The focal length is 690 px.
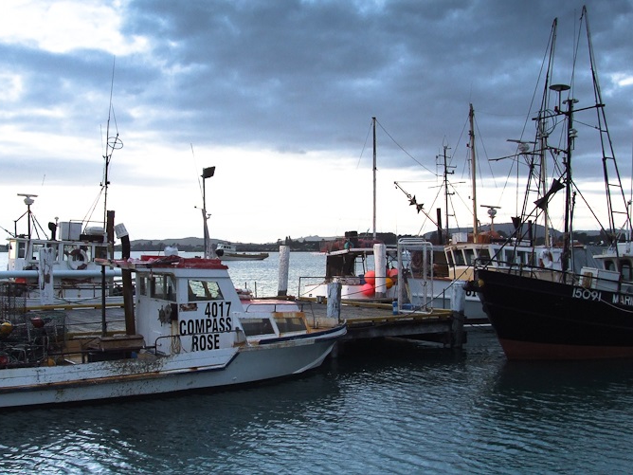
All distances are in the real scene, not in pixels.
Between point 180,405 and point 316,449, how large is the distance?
402 cm

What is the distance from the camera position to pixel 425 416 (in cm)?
1523

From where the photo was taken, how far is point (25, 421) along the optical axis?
13948mm

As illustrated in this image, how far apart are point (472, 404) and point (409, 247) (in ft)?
34.7

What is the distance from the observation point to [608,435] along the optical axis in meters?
14.0

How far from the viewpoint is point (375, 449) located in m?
12.8

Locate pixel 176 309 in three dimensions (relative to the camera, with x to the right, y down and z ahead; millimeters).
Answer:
(-3284, 1694, 16173)

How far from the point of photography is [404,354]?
23.6m

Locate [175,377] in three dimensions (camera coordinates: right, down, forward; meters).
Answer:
(-3.24, 3.23, 15.85)

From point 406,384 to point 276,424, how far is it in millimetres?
5226

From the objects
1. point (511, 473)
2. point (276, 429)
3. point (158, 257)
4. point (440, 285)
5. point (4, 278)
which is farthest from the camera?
point (440, 285)

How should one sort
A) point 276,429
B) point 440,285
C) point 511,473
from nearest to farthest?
1. point 511,473
2. point 276,429
3. point 440,285

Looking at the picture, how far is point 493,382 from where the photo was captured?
749 inches

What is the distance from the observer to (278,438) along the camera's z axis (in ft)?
44.6

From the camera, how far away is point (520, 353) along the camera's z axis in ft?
71.0

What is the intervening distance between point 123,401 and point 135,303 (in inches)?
122

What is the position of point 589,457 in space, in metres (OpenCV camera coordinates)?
(5.05, 4.07, 12.65)

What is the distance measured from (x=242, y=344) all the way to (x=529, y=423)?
6.91m

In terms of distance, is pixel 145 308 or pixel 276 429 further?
pixel 145 308

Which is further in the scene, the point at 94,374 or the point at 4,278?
the point at 4,278

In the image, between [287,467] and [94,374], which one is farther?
[94,374]

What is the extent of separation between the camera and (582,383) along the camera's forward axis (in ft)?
61.8

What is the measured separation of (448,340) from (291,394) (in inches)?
348
